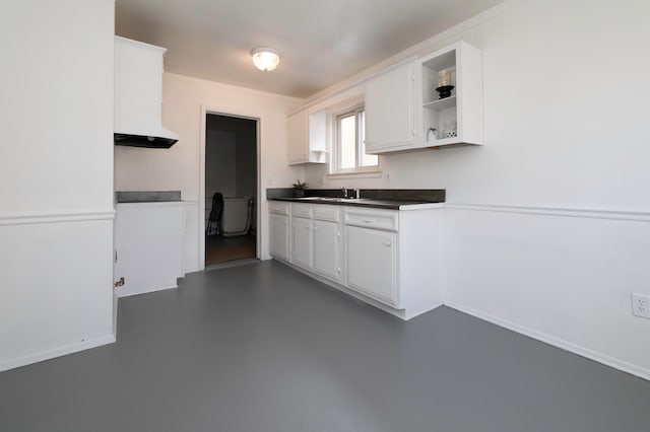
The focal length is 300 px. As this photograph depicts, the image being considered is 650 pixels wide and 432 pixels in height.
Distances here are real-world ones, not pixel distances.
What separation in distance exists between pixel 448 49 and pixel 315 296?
7.80ft

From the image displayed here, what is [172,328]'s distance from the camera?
7.27ft

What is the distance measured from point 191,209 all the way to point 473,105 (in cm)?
327

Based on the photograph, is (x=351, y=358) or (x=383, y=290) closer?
(x=351, y=358)

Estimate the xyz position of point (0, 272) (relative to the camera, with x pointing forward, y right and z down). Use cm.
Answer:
(172, -186, 32)

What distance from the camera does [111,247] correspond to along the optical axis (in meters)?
2.04

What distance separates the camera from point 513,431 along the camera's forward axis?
1.25m

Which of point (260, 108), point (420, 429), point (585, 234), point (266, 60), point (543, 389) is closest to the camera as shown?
point (420, 429)

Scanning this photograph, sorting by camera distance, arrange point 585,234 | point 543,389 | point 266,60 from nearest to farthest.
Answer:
point 543,389 < point 585,234 < point 266,60

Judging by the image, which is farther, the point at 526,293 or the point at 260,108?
the point at 260,108

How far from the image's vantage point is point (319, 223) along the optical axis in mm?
3223

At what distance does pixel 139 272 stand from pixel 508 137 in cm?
346

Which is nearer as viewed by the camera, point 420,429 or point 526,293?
point 420,429

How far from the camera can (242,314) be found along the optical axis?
246cm

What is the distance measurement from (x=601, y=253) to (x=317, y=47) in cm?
282

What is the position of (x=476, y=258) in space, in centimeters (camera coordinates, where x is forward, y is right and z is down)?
(246, 124, 35)

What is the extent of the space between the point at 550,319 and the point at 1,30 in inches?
149

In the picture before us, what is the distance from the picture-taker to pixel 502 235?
7.50 ft

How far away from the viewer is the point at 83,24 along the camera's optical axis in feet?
6.25

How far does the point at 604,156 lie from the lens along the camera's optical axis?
1790 mm

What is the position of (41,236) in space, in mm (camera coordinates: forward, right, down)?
(1826, -1728, 127)

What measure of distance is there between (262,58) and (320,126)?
129cm

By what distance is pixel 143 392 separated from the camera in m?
1.50
